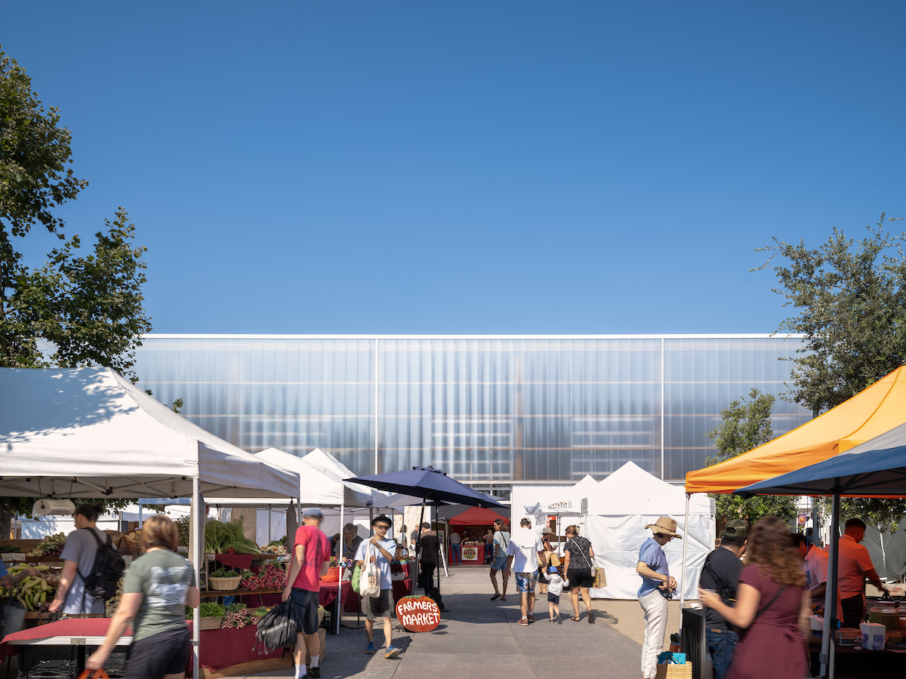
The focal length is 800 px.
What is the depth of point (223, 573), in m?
9.812
